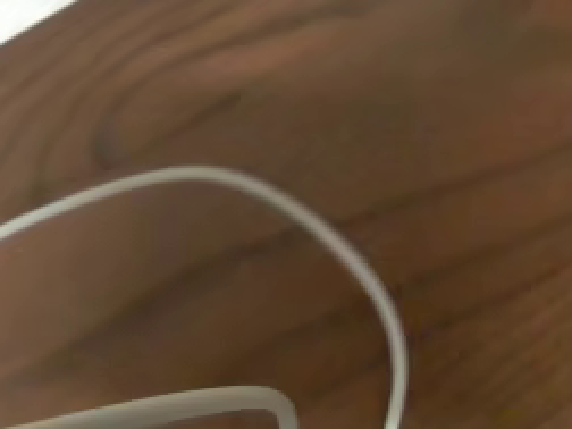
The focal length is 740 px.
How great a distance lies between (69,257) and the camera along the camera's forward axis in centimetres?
21.1

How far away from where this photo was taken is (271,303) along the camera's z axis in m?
0.20

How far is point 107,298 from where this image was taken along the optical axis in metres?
0.20

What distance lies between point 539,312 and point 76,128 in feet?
0.48

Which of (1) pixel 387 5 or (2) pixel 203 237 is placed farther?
(1) pixel 387 5

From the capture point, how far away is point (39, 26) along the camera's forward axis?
0.25 metres

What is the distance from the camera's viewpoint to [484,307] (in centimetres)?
19.5

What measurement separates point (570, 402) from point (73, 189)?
14.9 centimetres

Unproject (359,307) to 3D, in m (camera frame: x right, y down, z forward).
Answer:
(0.019, 0.025, 0.198)

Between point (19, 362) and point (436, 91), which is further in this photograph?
point (436, 91)

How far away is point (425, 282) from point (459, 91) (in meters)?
0.06

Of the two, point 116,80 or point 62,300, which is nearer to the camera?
point 62,300

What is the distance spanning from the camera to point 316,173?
0.706 feet

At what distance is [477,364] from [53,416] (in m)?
0.11

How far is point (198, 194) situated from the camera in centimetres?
21.6

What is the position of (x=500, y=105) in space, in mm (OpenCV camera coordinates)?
(62, -31, 219)

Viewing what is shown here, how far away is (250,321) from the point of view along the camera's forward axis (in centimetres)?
19.8

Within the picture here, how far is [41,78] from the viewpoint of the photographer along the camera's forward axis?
238 mm

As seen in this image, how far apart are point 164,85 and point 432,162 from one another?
0.09 metres

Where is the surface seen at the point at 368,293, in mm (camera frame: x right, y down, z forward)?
(22, 21, 199)
